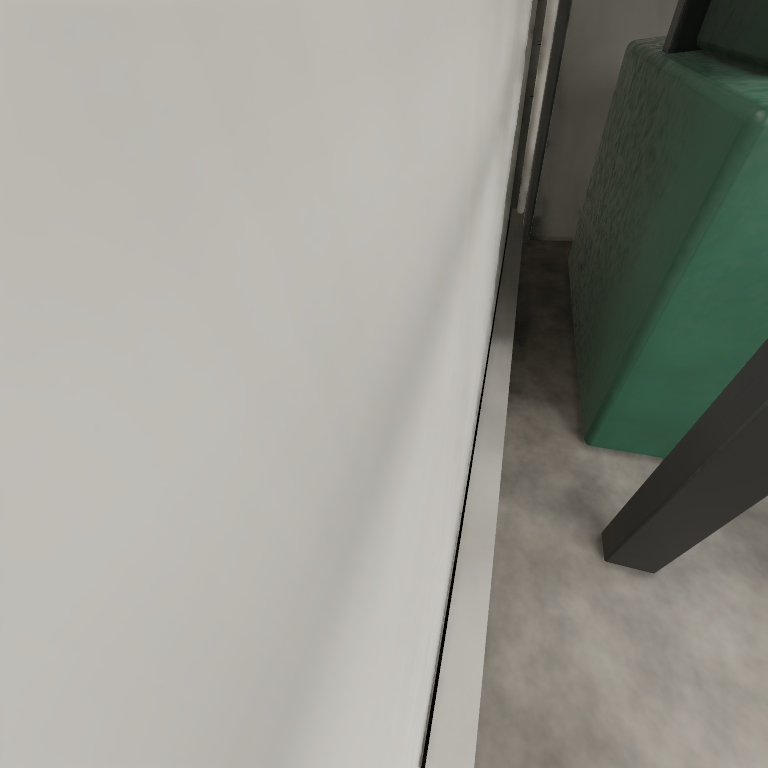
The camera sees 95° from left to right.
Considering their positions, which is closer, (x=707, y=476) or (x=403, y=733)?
(x=403, y=733)

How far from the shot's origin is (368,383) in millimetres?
141

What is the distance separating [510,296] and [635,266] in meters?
0.968

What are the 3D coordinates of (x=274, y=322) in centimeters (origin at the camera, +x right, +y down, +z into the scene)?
(-2.4, -1.4, 7.7)

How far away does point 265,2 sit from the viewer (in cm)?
6.2

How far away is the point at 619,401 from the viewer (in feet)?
5.522

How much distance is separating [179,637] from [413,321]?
17.0 cm

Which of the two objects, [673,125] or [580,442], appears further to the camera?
[580,442]

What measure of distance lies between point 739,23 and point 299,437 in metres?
2.266

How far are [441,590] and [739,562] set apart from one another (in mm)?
1557

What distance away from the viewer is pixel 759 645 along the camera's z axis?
1.332 m

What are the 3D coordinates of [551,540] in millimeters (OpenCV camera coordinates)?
(808, 755, 1676)

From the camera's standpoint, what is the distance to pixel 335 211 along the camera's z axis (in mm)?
96

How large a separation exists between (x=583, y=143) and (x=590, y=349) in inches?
86.91

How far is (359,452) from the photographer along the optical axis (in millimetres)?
142

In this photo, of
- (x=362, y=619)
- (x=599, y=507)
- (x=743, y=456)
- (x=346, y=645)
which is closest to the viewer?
(x=346, y=645)

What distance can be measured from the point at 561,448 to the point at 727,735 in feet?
3.858

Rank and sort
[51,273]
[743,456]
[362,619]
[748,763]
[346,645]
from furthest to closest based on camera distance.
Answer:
1. [748,763]
2. [743,456]
3. [362,619]
4. [346,645]
5. [51,273]

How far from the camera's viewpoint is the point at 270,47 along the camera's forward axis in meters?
0.064

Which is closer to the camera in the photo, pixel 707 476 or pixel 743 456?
pixel 743 456

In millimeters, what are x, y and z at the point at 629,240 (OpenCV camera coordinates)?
(1201, -702, 1699)

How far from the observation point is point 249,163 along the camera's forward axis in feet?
0.207

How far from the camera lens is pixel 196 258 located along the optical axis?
55 mm
